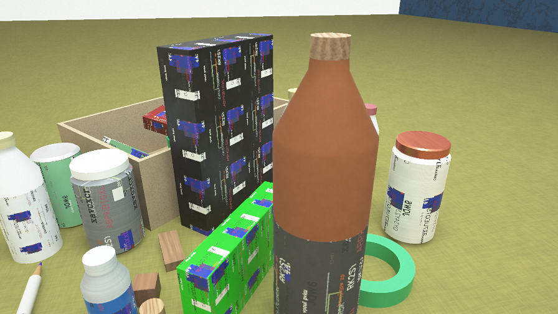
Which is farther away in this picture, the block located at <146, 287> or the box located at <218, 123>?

That's the box.

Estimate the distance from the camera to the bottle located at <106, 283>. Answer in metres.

Maybe 0.356 metres.

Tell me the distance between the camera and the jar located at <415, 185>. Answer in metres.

It's roughly 0.486 metres from the lens.

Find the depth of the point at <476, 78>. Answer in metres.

I'd estimate 1.511 metres.

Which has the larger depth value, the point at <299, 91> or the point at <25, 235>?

The point at <25, 235>, I'd say.

